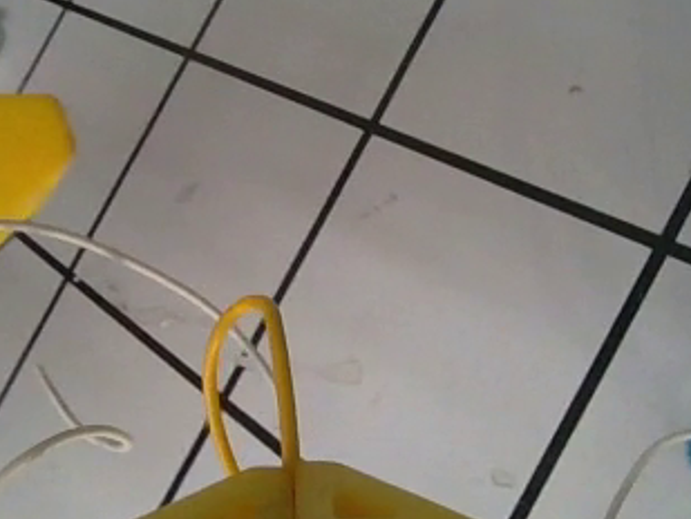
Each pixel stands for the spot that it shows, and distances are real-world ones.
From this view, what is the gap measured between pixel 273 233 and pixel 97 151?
0.355ft

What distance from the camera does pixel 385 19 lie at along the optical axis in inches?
11.58

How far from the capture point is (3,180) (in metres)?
0.196

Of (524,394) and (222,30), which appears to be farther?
(222,30)

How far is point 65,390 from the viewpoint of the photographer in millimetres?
326

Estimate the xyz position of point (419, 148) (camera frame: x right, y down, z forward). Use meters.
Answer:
(0.022, -0.034, 0.272)

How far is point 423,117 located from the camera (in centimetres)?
27.4

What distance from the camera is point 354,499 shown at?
8.3 cm

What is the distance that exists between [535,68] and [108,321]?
176mm

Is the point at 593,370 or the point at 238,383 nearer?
the point at 593,370

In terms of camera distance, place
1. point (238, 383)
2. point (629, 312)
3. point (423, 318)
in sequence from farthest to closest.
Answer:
1. point (238, 383)
2. point (423, 318)
3. point (629, 312)

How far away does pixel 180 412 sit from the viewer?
0.293 meters

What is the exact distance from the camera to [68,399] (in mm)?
325

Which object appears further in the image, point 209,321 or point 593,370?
point 209,321

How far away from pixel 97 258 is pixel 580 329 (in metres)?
0.190

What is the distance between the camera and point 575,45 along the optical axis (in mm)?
253

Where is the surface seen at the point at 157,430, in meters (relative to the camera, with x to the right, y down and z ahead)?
(-0.063, 0.057, 0.297)

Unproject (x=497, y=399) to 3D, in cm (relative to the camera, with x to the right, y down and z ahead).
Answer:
(3.9, 3.6, 23.7)

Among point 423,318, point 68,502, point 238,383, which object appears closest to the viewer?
point 423,318

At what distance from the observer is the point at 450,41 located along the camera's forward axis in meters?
0.276

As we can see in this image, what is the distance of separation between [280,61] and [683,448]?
184mm

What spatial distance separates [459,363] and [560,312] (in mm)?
31
